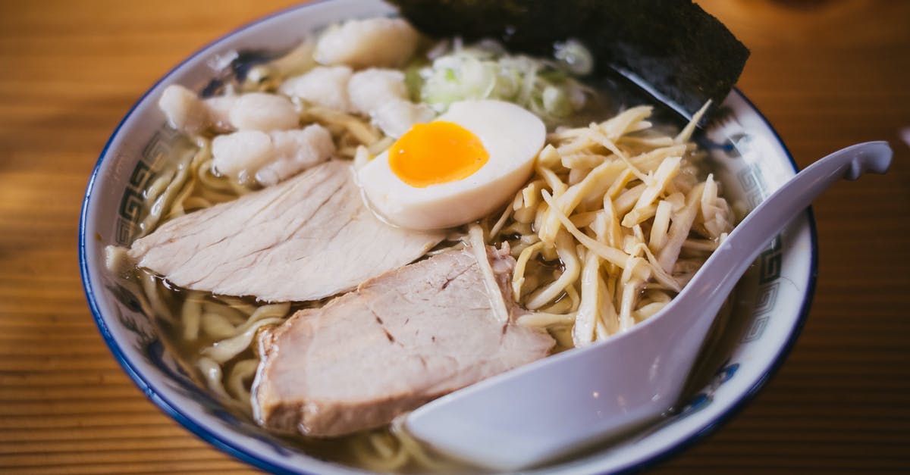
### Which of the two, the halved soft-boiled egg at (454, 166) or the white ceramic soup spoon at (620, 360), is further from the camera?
The halved soft-boiled egg

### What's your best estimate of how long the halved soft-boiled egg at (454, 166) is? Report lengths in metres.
Approximately 0.057 meters

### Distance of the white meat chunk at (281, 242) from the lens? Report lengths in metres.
Approximately 0.242 meters

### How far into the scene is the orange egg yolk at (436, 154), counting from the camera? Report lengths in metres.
Approximately 0.245 meters

